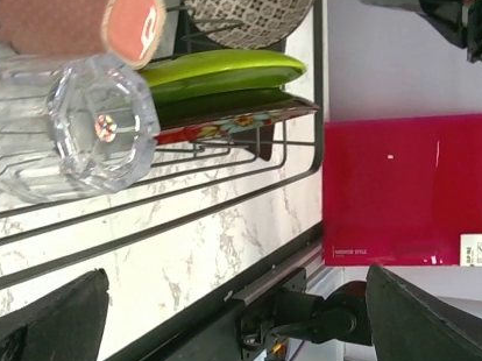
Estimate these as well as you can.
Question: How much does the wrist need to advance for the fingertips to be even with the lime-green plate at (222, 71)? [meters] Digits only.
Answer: 0.163

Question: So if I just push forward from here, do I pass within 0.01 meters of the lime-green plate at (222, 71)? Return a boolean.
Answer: false

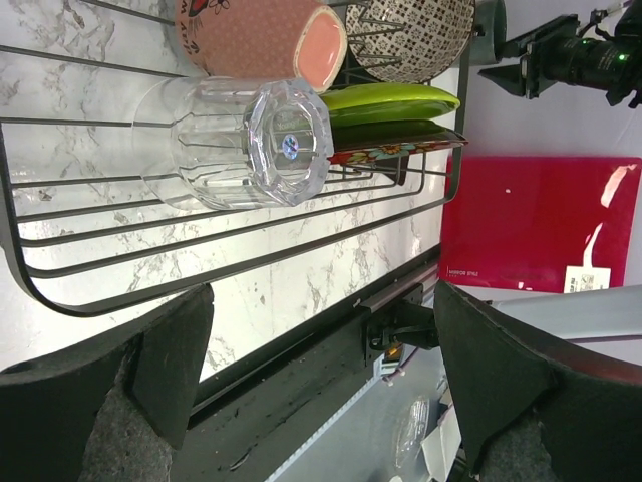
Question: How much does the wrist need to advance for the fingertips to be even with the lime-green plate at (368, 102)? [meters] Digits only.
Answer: 0.154

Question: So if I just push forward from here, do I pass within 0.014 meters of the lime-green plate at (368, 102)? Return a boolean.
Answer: false

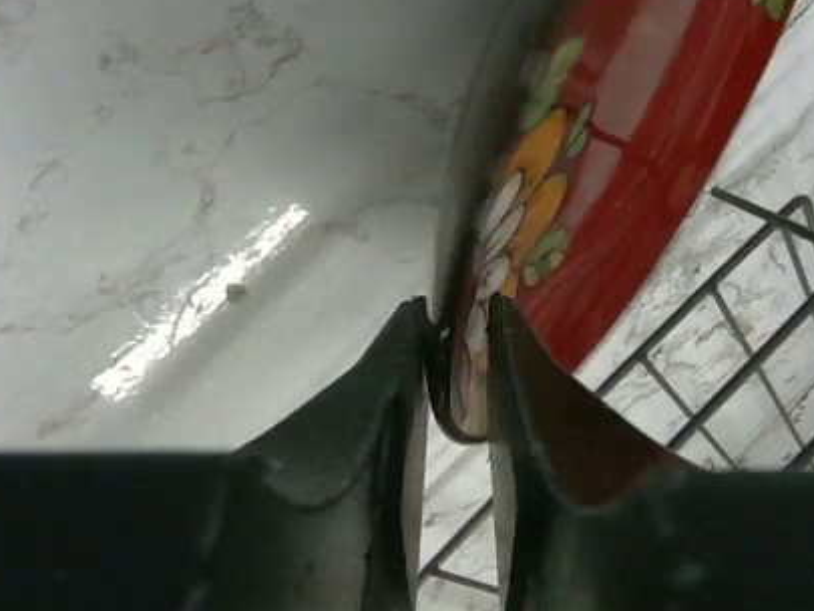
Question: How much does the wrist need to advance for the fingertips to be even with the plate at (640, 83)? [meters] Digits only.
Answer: 0.059

